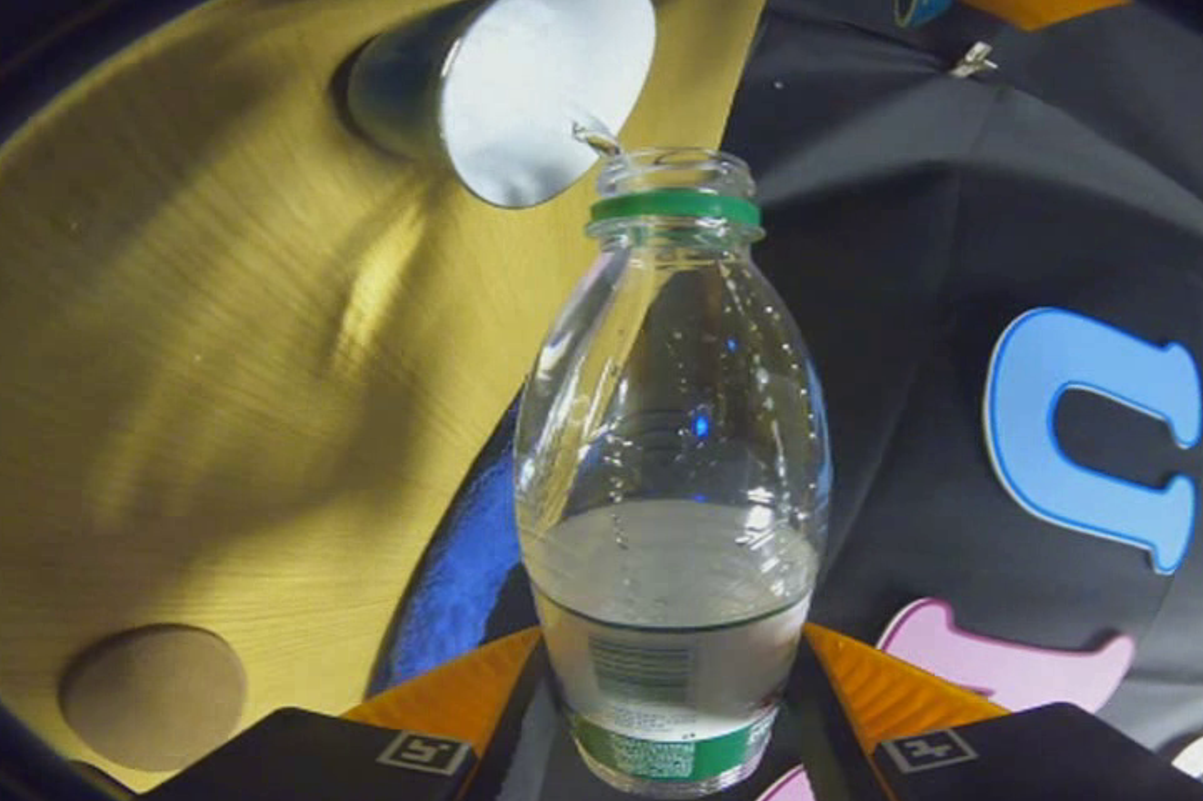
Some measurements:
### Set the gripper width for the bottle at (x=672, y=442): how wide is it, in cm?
6.0 cm.

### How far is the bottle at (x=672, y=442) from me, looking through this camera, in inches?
3.6 in.

